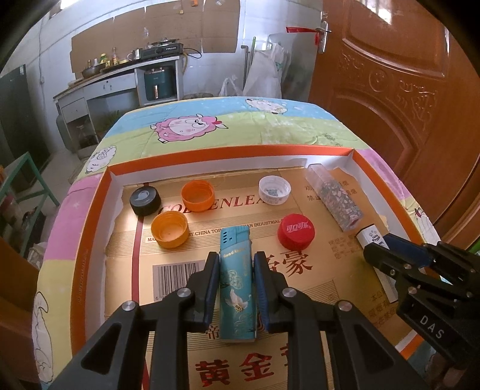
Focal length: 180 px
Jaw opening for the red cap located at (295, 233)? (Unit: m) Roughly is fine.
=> It measures about 0.03 metres.
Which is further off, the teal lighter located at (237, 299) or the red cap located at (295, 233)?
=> It's the red cap.
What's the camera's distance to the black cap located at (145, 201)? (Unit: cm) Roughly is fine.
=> About 15 centimetres from the camera.
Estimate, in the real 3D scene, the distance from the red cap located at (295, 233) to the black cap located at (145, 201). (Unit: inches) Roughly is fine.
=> Close to 5 inches.
